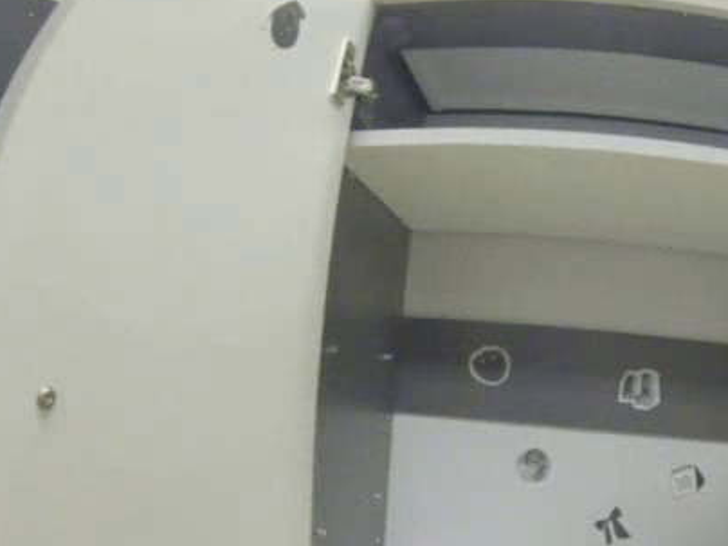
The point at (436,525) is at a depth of 57.6 cm.
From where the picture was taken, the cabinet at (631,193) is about 45.3 cm away.
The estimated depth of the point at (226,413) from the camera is 27.7 cm.
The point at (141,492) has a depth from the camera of 21.0 cm.
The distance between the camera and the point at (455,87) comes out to 64.3 cm.
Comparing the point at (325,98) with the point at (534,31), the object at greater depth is the point at (534,31).
